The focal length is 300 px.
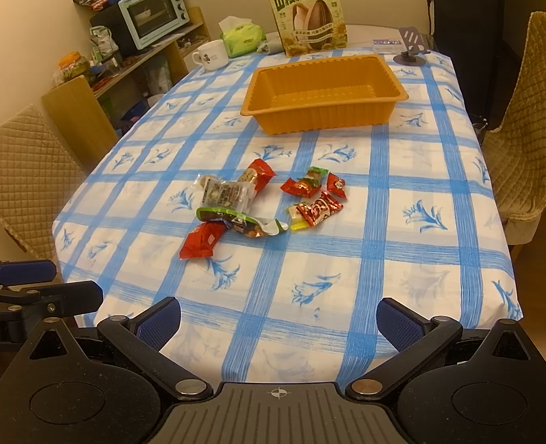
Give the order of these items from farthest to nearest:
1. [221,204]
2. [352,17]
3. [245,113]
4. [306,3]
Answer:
1. [352,17]
2. [306,3]
3. [245,113]
4. [221,204]

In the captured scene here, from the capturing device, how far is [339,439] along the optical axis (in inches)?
1.63

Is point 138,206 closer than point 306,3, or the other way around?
point 138,206

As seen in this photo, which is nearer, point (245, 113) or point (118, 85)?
point (245, 113)

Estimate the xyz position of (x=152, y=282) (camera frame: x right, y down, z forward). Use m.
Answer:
(-0.160, 0.080, 0.372)

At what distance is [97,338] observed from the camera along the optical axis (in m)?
0.08

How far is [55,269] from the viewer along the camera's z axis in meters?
0.21

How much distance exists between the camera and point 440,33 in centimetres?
85.1

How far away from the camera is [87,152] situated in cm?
121.9

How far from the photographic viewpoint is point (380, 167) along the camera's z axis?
414 mm

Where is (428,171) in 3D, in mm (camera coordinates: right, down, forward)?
(224, -74, 389)

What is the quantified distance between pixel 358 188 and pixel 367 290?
0.15 meters

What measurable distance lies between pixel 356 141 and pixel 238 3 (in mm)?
1400

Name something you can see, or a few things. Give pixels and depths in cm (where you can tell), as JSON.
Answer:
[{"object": "green packet", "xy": [240, 222], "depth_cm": 36.8}, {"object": "empty orange tray", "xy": [322, 111], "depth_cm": 46.1}, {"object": "sunflower seed box", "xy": [308, 14], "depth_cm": 68.0}, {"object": "oven", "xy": [151, 18], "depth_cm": 120.6}, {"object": "red packet", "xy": [202, 240], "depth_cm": 36.5}, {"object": "clear packet", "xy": [223, 192]}]

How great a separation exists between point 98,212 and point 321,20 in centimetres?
73.7

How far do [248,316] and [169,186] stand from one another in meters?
0.29

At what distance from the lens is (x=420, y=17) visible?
105.7cm

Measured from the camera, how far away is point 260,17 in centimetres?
135.7
